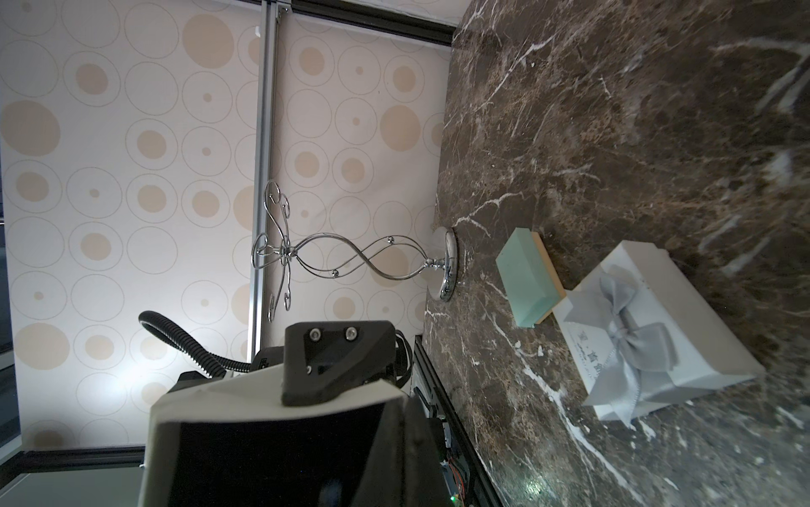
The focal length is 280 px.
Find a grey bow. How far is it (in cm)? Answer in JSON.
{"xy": [622, 325], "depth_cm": 15.9}
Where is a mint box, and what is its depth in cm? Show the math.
Position in the image: (525, 280)
Opposite edges: (508, 238), (545, 318)
Apparent size = √((545 - 508)² + (318 - 238)²) = 88 px
Physical size ≈ 8.3 cm
Distance = focal length × physical size / apparent size = 280 × 8.3 / 88 = 26.4 cm
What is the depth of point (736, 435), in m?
0.141
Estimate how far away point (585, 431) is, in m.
0.229
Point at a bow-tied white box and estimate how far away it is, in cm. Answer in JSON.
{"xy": [649, 329], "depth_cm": 14.7}
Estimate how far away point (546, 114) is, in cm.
30.4
